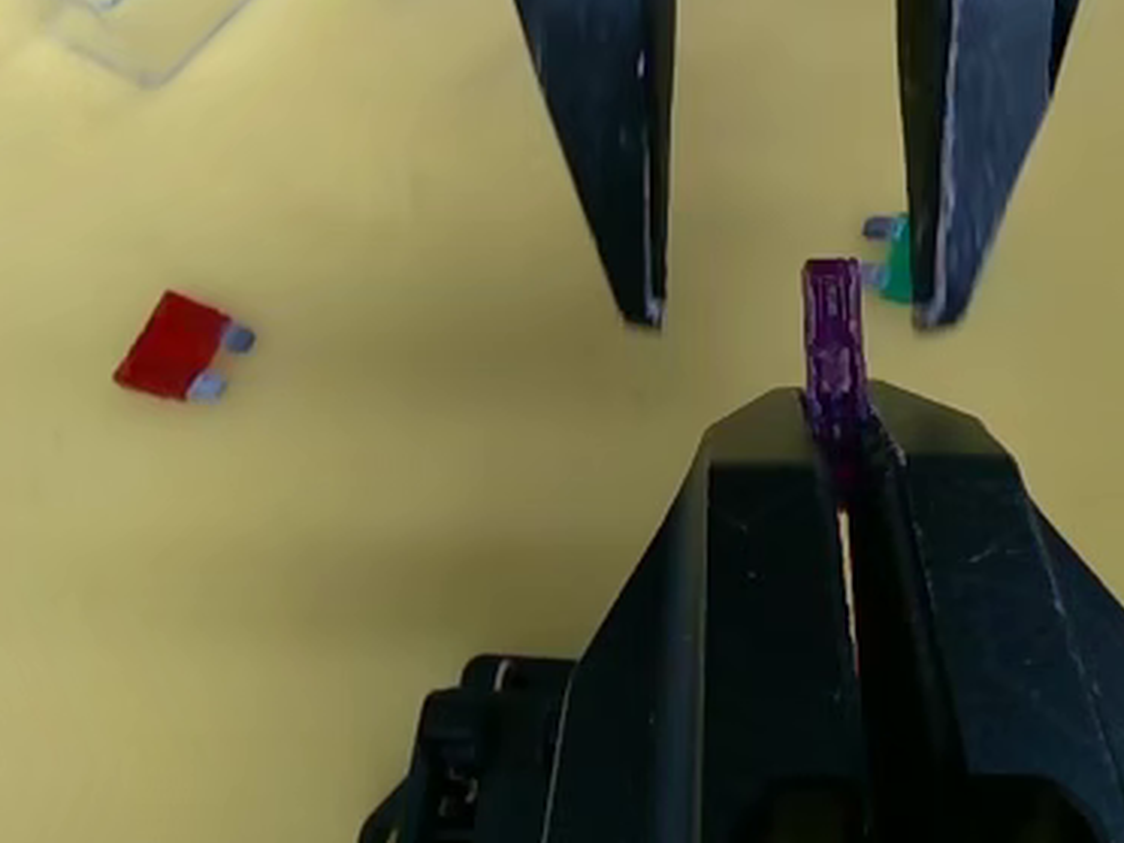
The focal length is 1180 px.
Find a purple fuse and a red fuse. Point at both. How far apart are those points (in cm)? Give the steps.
Purple fuse: pixel (826, 324), depth ≈ 8.7 cm
Red fuse: pixel (185, 345), depth ≈ 21.0 cm
Gap across the image ≈ 10.3 cm
Depth gap = 21.0 - 8.7 = 12.3 cm
Straight-line distance = √(gap across the image² + depth gap²) = √(10.3² + 12.3²) = 16.0 cm
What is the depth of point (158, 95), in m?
0.24
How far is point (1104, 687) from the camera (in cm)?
6.5
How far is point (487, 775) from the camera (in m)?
0.15
